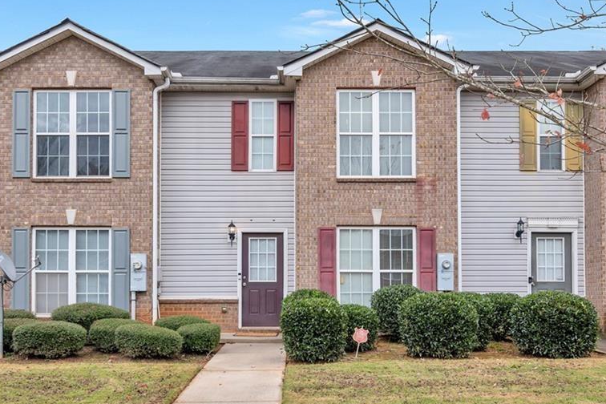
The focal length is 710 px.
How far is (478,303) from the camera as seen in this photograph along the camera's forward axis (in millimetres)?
12355

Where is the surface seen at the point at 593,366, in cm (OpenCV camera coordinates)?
(417, 236, 1033)

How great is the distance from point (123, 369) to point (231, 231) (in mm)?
5534

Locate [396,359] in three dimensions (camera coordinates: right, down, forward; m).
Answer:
(1.45, 2.45, 11.13)

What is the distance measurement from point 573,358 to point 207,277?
7671 millimetres

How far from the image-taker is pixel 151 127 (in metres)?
14.8

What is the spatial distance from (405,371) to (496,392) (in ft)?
4.89

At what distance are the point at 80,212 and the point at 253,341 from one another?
451cm

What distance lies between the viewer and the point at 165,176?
15606 millimetres

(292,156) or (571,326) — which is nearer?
(571,326)

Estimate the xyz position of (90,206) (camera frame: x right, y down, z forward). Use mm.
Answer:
(-4433, 92, 14792)

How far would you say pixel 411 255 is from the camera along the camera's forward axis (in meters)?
15.0

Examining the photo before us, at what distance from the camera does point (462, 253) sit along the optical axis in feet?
52.0

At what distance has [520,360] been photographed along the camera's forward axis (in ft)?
35.9

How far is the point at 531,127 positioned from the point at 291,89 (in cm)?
532

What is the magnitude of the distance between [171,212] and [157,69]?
10.3 feet

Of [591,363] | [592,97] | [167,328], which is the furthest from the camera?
[592,97]

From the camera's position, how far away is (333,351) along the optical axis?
1087cm

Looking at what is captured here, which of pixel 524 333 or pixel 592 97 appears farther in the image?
pixel 592 97

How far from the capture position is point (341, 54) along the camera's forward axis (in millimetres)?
14849

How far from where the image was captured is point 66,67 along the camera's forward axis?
14768mm

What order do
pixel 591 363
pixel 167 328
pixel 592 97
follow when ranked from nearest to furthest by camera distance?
pixel 591 363 → pixel 167 328 → pixel 592 97

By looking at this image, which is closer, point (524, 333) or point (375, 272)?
point (524, 333)
